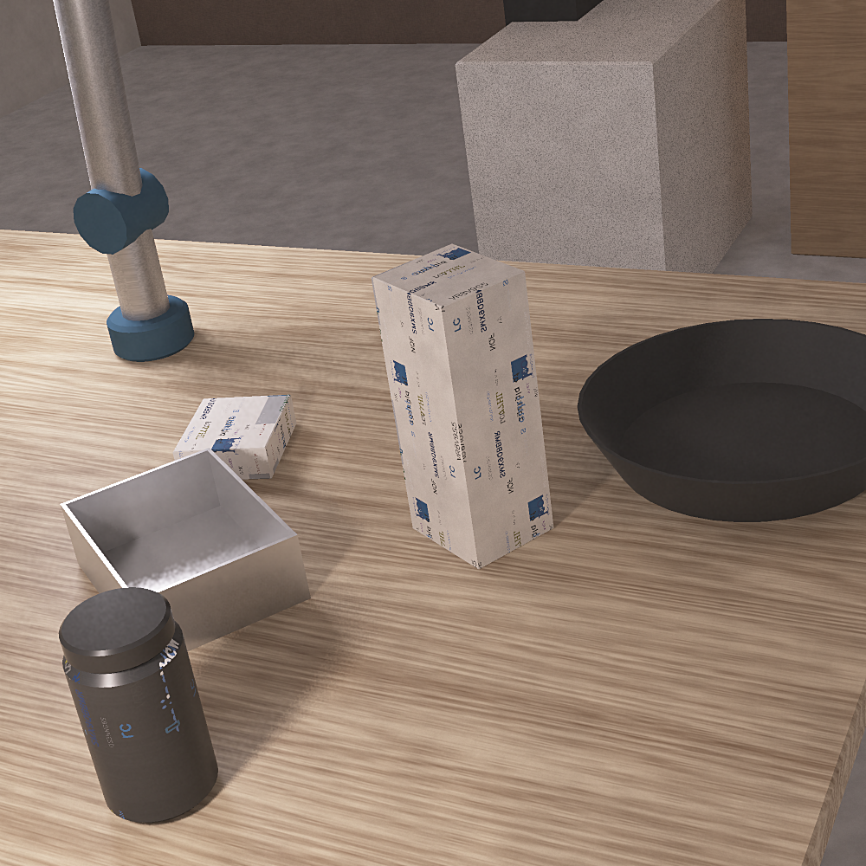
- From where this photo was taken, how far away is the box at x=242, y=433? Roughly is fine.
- Approximately 1149 mm
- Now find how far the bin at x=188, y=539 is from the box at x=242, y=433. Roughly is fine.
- Approximately 111 mm
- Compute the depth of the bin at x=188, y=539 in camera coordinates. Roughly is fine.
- Approximately 1072 mm
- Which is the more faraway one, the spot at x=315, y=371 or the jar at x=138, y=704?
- The spot at x=315, y=371
